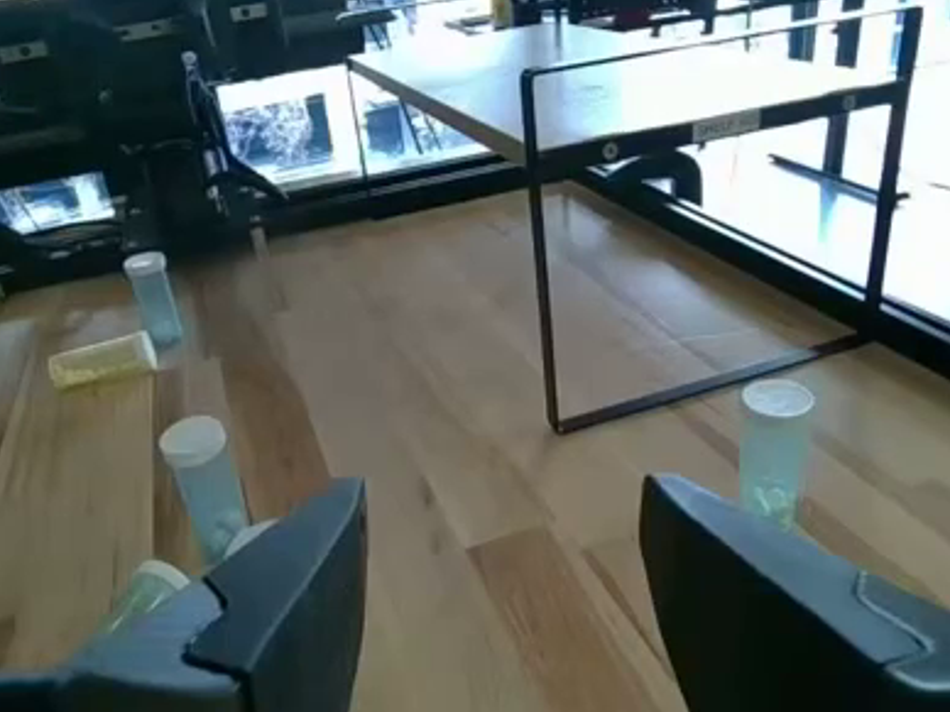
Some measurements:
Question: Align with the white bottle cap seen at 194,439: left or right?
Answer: left

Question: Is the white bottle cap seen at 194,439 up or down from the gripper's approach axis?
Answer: down

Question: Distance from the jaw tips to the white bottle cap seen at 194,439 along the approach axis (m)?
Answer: 0.205

